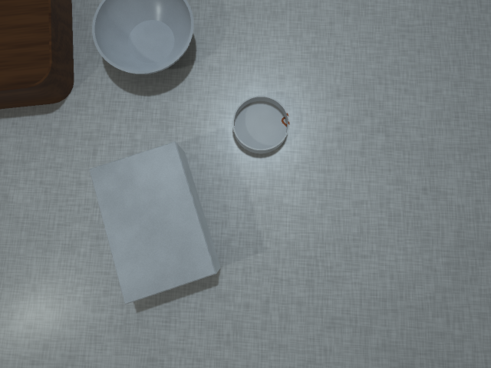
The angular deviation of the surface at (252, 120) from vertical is 90°.
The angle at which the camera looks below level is 82°.
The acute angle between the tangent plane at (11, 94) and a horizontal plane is 90°.
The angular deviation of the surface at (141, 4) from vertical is 46°.
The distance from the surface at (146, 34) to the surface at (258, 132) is 0.15 metres.
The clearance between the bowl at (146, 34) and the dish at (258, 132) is 0.07 metres.
